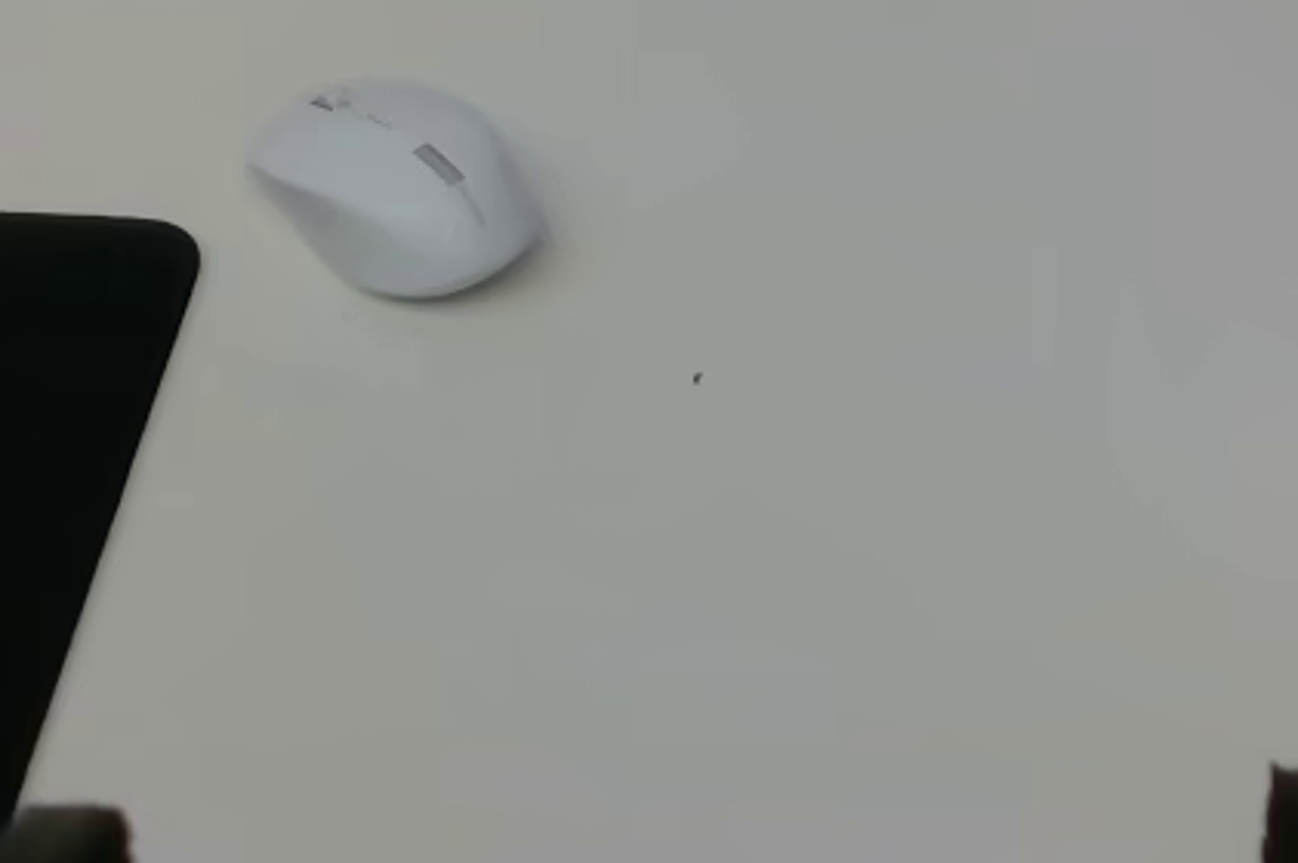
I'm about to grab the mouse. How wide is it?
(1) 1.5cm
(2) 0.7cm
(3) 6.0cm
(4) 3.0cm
(3) 6.0cm
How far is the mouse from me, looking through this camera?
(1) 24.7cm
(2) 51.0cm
(2) 51.0cm
